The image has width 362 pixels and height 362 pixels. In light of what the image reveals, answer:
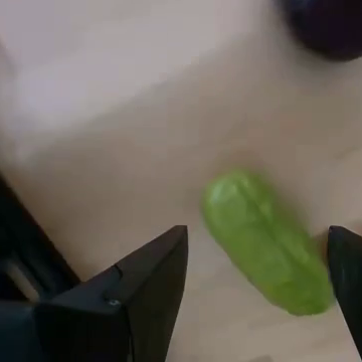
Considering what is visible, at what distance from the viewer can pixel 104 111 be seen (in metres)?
0.225

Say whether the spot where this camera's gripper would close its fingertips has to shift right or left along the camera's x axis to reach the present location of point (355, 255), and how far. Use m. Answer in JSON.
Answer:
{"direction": "right", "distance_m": 0.021}

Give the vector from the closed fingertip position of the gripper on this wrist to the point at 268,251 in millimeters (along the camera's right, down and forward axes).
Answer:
(31, 23, 85)

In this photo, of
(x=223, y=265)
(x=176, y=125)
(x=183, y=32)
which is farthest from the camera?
(x=223, y=265)

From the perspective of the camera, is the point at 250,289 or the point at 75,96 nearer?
the point at 75,96

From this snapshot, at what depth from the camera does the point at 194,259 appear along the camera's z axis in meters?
0.256

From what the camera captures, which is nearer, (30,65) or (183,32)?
(183,32)

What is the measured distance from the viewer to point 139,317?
70 millimetres

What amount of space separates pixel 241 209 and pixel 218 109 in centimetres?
6.7

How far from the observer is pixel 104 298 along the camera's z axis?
63 mm

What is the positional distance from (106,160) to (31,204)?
7.5cm

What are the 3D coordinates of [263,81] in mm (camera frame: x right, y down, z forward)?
(51, -62, 198)

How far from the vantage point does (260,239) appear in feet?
0.627

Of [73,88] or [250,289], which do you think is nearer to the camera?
[73,88]

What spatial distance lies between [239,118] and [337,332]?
19.8 centimetres

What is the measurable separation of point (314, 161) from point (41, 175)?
0.196 m

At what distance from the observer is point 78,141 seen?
237 millimetres

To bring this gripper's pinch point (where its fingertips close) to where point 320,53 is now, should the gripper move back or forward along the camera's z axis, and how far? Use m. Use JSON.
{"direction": "forward", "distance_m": 0.046}

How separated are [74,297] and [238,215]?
0.138 m

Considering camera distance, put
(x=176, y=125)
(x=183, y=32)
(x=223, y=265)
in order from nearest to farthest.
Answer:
(x=183, y=32) → (x=176, y=125) → (x=223, y=265)

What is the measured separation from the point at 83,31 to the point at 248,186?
0.456 ft

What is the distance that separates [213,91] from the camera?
207mm

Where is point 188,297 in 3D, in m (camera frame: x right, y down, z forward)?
(0.007, 0.098, 0.271)

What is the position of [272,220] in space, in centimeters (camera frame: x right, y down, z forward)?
(5.4, 2.4, 18.9)

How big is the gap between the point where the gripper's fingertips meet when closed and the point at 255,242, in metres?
0.089

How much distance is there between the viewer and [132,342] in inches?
2.63

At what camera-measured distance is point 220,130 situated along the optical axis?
21.5cm
